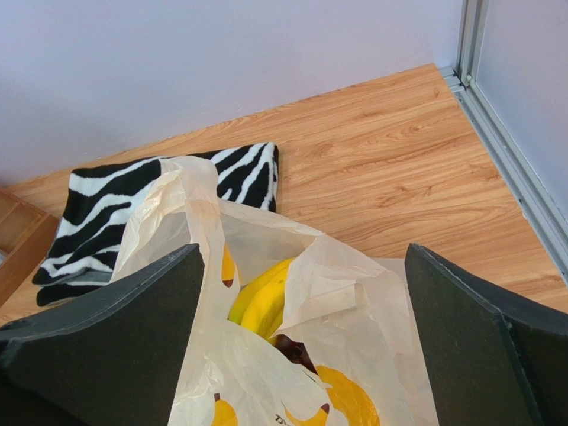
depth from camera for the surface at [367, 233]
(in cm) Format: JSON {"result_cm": 54.2}
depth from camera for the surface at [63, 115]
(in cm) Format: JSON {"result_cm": 71.1}
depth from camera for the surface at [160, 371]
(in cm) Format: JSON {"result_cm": 11.2}
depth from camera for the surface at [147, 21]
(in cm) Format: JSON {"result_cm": 59.2}
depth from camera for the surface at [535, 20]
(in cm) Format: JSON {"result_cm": 47.7}
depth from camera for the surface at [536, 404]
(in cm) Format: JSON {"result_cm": 6.4}
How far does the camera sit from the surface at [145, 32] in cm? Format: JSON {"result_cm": 60.4}
